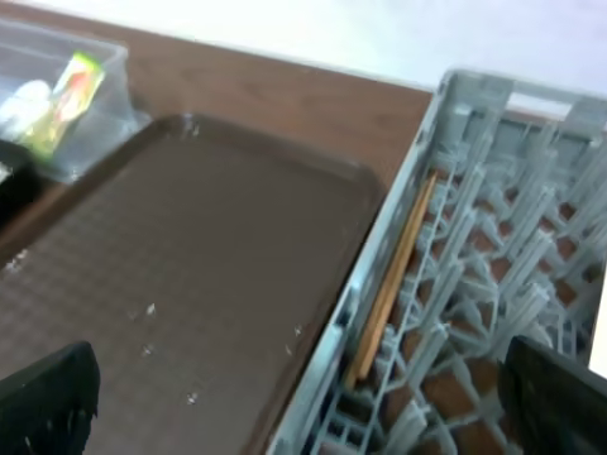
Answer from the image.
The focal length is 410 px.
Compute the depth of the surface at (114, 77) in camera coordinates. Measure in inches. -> 18.1 inches
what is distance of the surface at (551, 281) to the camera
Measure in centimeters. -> 36.5 centimeters
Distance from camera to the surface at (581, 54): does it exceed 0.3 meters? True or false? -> true
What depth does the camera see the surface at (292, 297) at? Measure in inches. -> 13.9 inches
